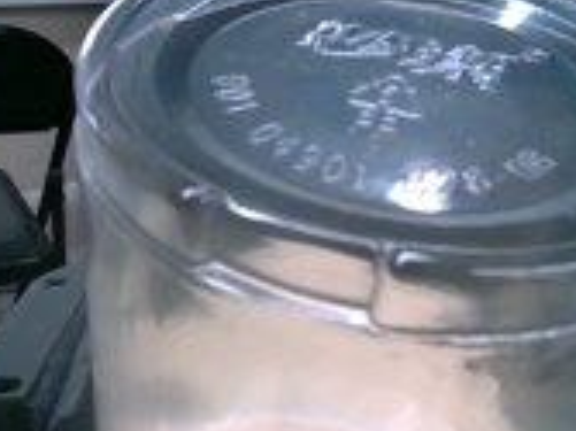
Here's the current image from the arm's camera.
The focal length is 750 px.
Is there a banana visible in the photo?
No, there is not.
distance camera the point at (405, 387)
Round it. Tell me briefly.
The camera is 6 cm from the point at (405, 387).
Can you tell how far the point at (408, 318) is from the camera? Round it. Tell me briefly.
Estimated at 6 cm.
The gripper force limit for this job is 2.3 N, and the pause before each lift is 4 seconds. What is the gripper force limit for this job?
The gripper force limit is 2.3 N.
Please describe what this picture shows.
The picture shows a close view of an upside-down clear plastic container with raised lettering on its base, with a black chair partly visible in the background.
i need the depth for the cup near (370, 318)
Round it. Tell me briefly.
Roughly 6 cm from the viewpoint.
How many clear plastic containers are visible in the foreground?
There is one clear plastic container in the foreground.
